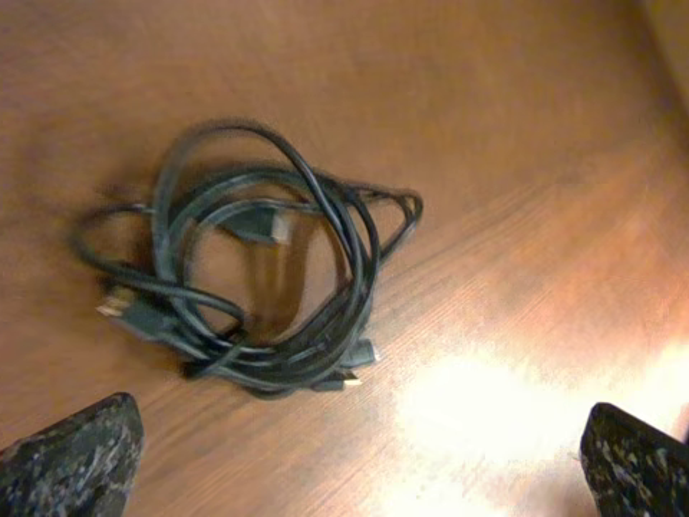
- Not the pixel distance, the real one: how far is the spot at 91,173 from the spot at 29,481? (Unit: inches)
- around 8.2in
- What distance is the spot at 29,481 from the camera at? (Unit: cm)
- around 6.6cm
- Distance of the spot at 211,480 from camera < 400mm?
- yes
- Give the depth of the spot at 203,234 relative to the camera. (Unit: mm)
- around 263mm
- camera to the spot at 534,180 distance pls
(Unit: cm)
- around 44.4cm
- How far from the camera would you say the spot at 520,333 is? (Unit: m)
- around 0.384m
